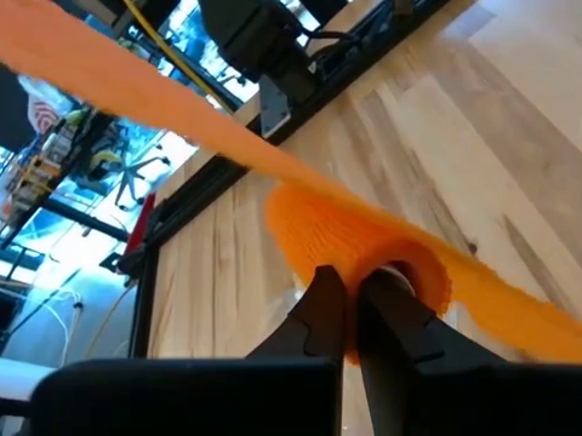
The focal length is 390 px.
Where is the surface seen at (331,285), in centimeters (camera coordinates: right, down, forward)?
(1.0, 1.6, 9.2)

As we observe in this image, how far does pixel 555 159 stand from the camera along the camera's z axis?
271 mm

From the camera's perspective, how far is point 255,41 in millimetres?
451

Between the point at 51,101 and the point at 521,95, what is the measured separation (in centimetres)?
364.2

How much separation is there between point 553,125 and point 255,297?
12.81 inches

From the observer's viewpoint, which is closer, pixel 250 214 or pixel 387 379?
pixel 387 379

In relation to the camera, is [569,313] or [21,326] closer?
[569,313]

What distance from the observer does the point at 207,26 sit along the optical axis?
0.453 m

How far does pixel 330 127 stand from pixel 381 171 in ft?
0.412

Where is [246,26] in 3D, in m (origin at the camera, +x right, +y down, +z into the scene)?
(-0.050, -0.217, 0.446)

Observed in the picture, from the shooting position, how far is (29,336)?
4.151 m

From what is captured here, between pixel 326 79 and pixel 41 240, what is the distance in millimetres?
5049

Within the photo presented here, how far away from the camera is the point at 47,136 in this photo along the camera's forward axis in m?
2.233

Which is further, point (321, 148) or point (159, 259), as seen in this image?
point (159, 259)

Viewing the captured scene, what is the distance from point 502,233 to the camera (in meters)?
0.276

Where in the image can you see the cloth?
(365,248)

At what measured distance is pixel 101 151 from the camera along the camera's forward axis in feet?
11.341

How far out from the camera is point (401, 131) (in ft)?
1.303
